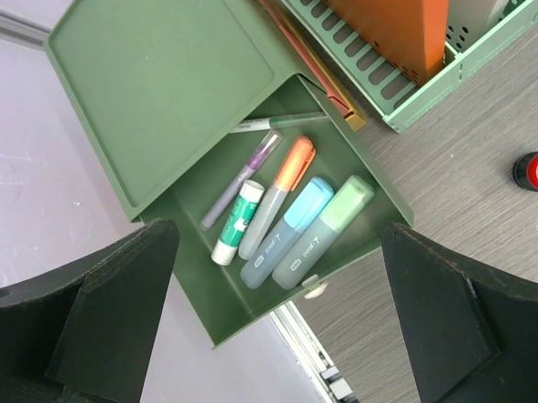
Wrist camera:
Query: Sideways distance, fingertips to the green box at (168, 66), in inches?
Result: 3.4 inches to the left
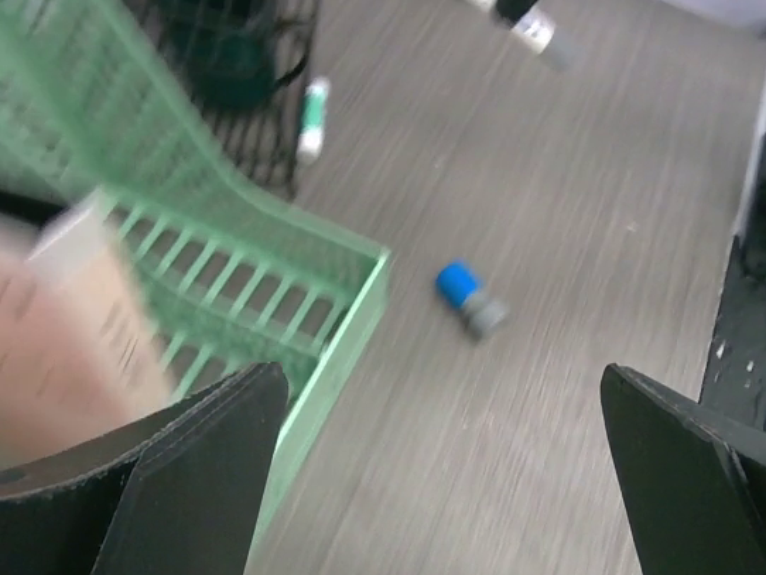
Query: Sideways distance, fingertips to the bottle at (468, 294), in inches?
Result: 0.7 inches to the right
